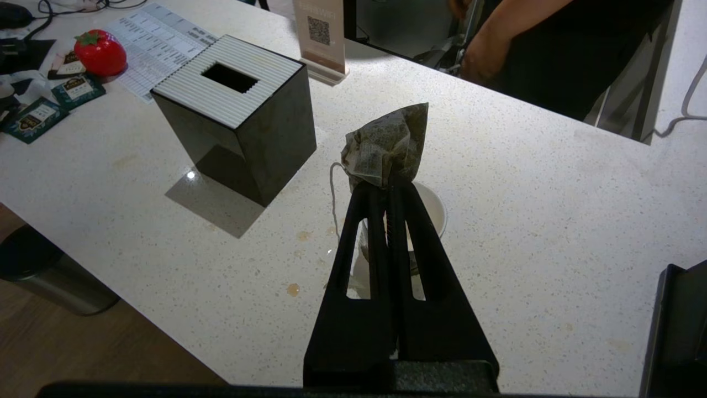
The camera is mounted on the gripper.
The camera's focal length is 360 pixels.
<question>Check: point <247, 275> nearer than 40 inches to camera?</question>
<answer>yes</answer>
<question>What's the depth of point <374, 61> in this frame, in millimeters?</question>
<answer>~668 millimeters</answer>
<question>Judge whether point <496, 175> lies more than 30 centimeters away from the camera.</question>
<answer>yes</answer>
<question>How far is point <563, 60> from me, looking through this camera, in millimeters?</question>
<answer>~686 millimeters</answer>
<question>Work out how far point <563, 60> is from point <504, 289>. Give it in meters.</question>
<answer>~0.516 meters</answer>
